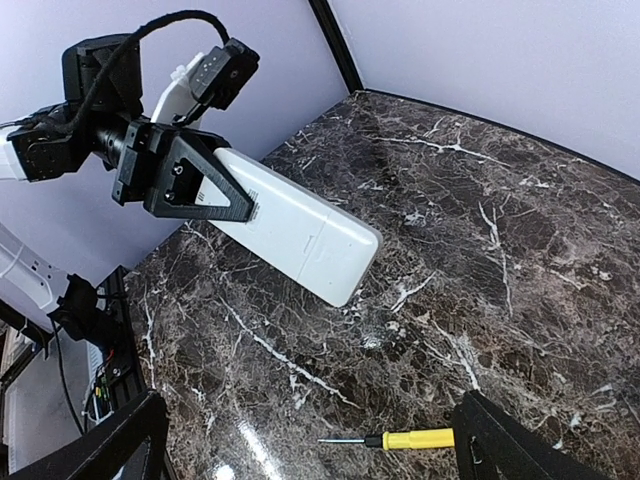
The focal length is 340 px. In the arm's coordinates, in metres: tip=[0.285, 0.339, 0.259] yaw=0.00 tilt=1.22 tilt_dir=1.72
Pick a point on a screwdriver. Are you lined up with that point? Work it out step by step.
Screwdriver: at (418, 439)
Spot straight below the gripper: (416, 465)
Error right in the picture: about 0.007 m
Error up in the picture: about 0.023 m
Picture right, in the arm's axes = (cos(yaw), sin(yaw)) = (cos(0.00), sin(0.00)) = (1.000, 0.000)
Picture up, in the arm's axes = (-sin(yaw), cos(yaw)) = (0.000, 1.000)
Move = error right * picture right + error up * picture up = 0.007 * (1.000, 0.000) + 0.023 * (0.000, 1.000) = (0.007, 0.023) m
New position = tip + move = (0.285, 0.339) + (0.007, 0.023) = (0.292, 0.362) m
Length of the move = sqrt(0.007^2 + 0.023^2) = 0.024 m
Lined up (within 0.02 m)? 0.024 >= 0.02, so no
